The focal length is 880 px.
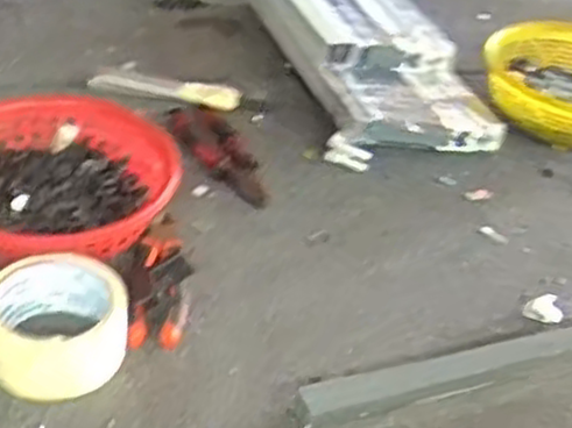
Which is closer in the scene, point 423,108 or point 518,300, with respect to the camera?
point 518,300

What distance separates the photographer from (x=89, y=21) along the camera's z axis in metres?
1.09

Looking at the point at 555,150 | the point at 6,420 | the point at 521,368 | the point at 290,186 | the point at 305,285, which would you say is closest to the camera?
the point at 6,420

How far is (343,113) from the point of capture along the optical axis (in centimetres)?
89.6

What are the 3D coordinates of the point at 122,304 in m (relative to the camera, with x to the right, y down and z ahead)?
(-0.112, 0.062, 0.589)

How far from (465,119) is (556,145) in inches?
4.14

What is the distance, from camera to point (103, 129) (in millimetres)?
766

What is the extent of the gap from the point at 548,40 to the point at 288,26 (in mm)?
286

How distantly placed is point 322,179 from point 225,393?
0.948 ft

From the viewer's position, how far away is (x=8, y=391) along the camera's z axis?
574 mm

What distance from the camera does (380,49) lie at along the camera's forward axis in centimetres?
94.3

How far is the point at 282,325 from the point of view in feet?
2.19

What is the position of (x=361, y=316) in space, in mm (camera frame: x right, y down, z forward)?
(59, 82, 693)

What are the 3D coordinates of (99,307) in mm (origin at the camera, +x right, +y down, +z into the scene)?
(-138, 69, 633)

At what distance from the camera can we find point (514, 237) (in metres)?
0.80

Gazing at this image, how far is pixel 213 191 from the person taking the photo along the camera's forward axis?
789 mm

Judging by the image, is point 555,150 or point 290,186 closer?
point 290,186

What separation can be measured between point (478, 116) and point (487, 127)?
0.64 inches

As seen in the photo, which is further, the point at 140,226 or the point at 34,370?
the point at 140,226

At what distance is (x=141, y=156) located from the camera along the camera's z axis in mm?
760

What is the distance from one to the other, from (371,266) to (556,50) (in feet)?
1.36

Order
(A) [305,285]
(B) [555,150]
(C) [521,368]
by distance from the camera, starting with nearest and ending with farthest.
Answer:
1. (C) [521,368]
2. (A) [305,285]
3. (B) [555,150]

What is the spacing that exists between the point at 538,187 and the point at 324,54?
25.6cm
